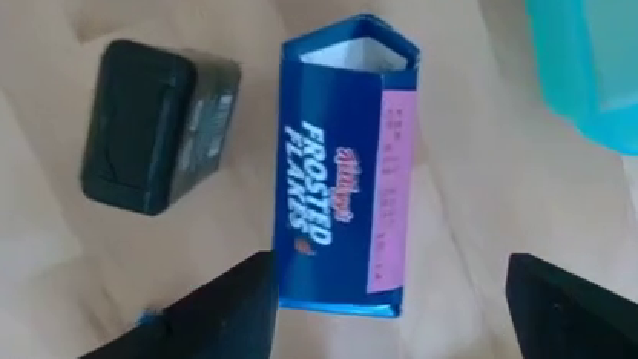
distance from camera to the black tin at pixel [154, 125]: 0.173m
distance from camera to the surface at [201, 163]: 0.222m
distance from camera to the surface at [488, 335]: 0.275m
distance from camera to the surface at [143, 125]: 0.173m
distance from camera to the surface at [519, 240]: 0.262m
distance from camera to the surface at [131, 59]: 0.169m
